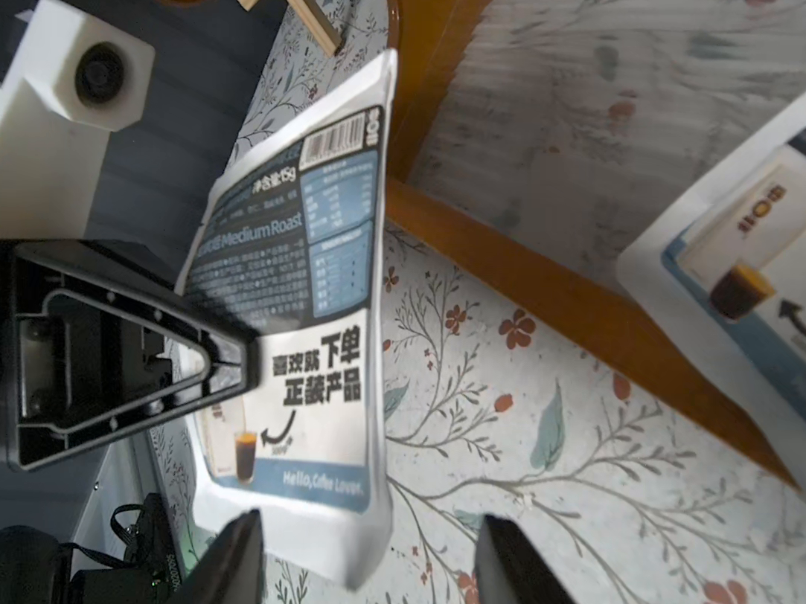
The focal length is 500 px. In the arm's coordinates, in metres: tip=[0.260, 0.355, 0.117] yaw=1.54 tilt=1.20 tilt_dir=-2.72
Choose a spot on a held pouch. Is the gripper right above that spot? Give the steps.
Held pouch: pixel (301, 317)
Where the gripper would land: (636, 560)
Offset right in the picture ≈ -0.023 m
Offset up in the picture ≈ 0.050 m
Picture right, in the arm's axes = (cos(yaw), sin(yaw)) = (cos(1.54), sin(1.54)) = (0.031, 1.000)
Picture up, in the arm's axes = (-sin(yaw), cos(yaw)) = (-1.000, 0.031)
Move = offset right × picture right + offset up × picture up = -0.023 × (0.031, 1.000) + 0.050 × (-1.000, 0.031) = (-0.051, -0.021) m
Goal = tip + move = (0.260, 0.355) + (-0.051, -0.021) = (0.209, 0.334) m
Length of the move = √((-0.051)² + (-0.021)²) = 0.055 m
Lined up (within 0.02 m)? 0.055 ≥ 0.02, so no
